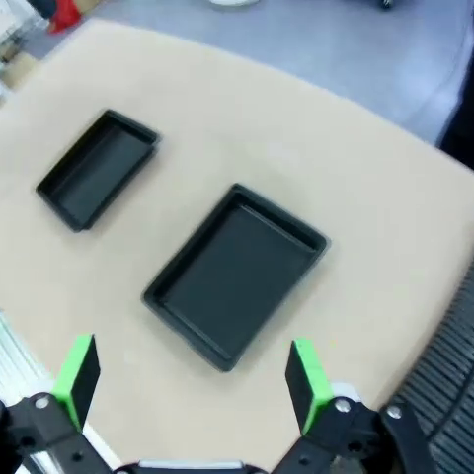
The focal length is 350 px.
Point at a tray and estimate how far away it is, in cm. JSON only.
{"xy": [225, 281], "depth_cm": 42.5}
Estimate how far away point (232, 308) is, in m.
0.411
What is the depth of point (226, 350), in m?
0.394
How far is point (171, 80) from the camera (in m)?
0.581
